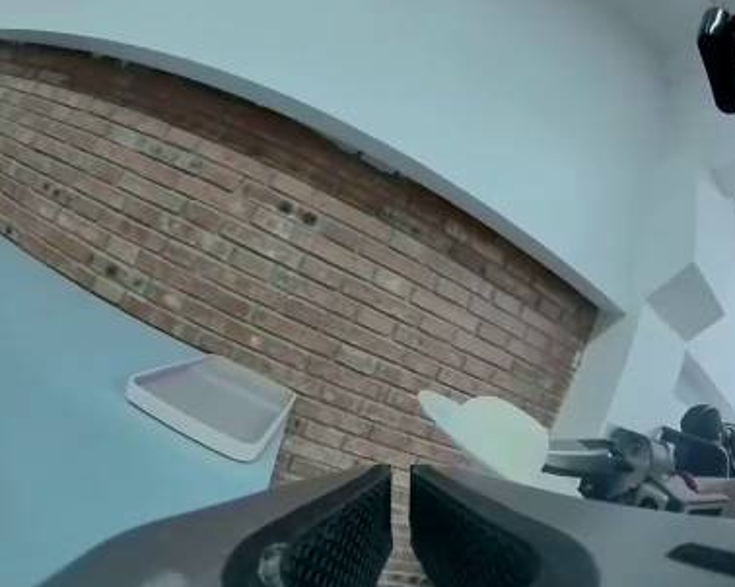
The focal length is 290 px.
how far away is the plate at 498,434 from the camera in this shot
Measure in meters. Roughly is fine. Answer: 0.19 m.
Is the distance from the camera to the spot at 354,119 smaller than the distance from the camera to the spot at 337,372? Reply YES or NO. Answer: YES.
If I'm looking through this camera, how far away is the spot at 384,230 in meters? Roughly is fine. Answer: 0.84 m.
